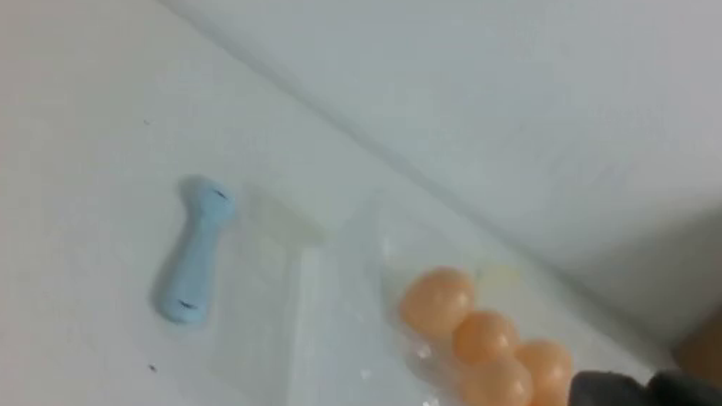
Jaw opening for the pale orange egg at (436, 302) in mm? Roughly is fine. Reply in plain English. The width across the pale orange egg at (436, 302) works out to 39 mm.
